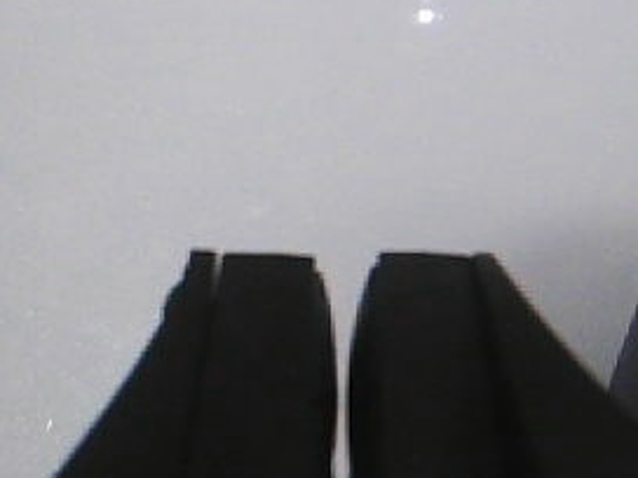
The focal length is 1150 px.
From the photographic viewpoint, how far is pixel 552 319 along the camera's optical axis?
44.7cm

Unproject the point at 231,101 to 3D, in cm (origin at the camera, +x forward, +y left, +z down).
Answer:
(53.0, 4.1, -6.3)

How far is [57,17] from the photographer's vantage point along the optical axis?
565 millimetres

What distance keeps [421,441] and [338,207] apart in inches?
15.64

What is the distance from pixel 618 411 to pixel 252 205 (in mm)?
403

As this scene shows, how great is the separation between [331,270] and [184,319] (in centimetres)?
35.9

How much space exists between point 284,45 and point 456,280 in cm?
45.9

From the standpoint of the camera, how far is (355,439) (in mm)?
95

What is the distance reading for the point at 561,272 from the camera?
46.6 centimetres

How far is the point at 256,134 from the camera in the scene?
20.28 inches

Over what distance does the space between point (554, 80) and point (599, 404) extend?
484 millimetres

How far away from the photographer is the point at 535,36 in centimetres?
57.7

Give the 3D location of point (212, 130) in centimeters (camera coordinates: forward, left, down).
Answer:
(51.6, 4.8, -4.9)

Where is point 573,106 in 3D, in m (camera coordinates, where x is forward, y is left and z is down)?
(0.541, -0.121, -0.062)

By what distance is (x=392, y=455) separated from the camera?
9.0 cm

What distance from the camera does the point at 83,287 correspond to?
0.453 m

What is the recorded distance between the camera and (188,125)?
518 mm

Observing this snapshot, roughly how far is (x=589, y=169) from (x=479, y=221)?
0.063m
